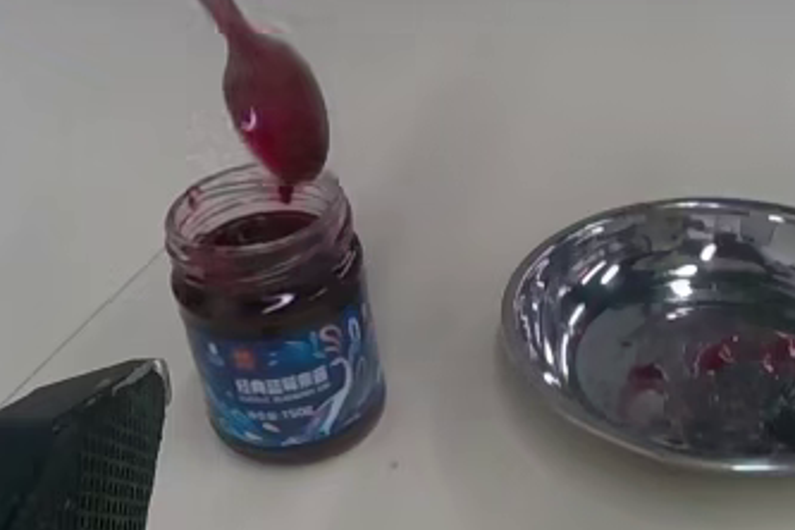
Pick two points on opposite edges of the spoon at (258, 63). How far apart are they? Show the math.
Physical size ≈ 2.1 cm
Endpoints: (222, 81), (293, 46)
Size in the image = √((293 - 222)² + (81 - 46)²) = 79 px
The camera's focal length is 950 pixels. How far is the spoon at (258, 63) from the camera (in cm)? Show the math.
Distance from the camera = focal length · physical size / size in the image = 950 · 2.1 / 79 = 25.3 cm
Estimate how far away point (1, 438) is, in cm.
7.4
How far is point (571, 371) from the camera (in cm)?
31.0
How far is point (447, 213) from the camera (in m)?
0.405
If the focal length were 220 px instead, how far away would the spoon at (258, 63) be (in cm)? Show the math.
Distance from the camera = focal length · physical size / size in the image = 220 · 2.1 / 79 = 5.8 cm
